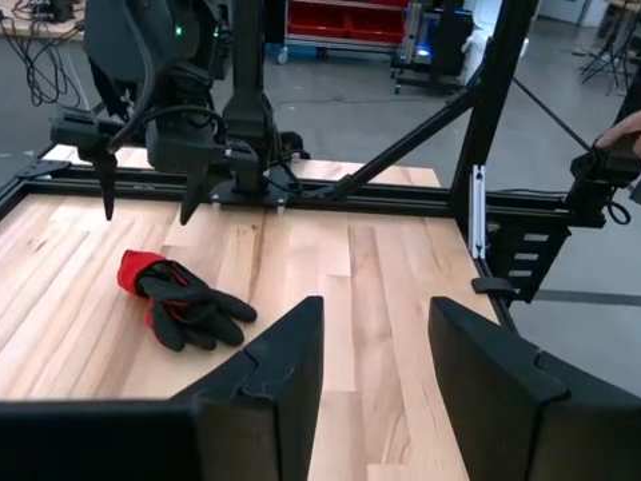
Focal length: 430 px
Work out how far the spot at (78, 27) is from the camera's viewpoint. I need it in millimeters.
Around 1820 millimeters.
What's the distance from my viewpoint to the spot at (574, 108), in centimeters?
It's 391.0 centimeters away.
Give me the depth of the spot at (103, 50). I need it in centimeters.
Close to 31.4 centimeters.
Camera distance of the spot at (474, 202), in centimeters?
Around 69.8 centimeters.
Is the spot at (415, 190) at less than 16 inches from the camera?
Nope.
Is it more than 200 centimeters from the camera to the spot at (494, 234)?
Nope.
